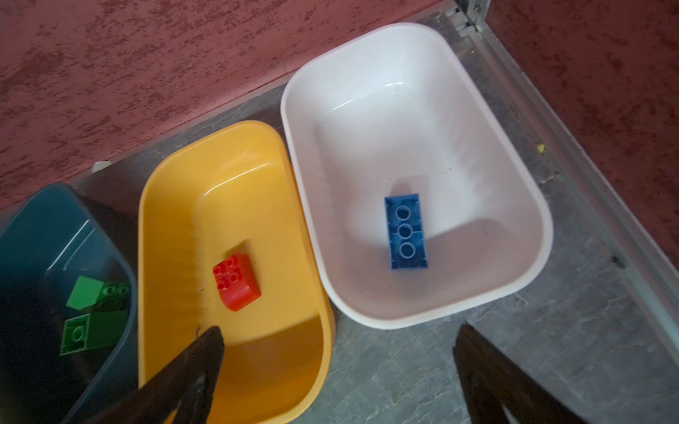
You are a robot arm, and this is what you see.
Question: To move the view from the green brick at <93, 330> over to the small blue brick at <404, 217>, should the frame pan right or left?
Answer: right

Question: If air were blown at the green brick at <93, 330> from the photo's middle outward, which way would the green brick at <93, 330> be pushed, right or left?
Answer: left

